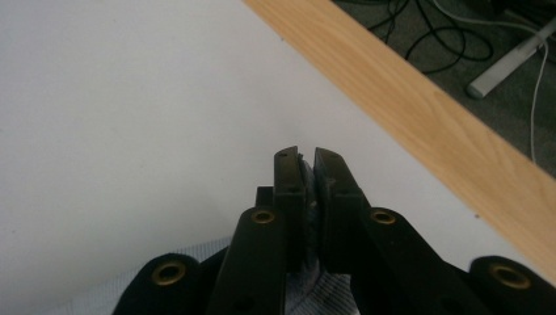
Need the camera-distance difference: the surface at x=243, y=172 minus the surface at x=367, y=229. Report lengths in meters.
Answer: around 0.120 m
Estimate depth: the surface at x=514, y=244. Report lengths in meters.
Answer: around 0.208 m
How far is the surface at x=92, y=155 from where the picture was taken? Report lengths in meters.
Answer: around 0.181 m
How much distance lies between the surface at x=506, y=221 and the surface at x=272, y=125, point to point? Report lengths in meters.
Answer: around 0.193 m
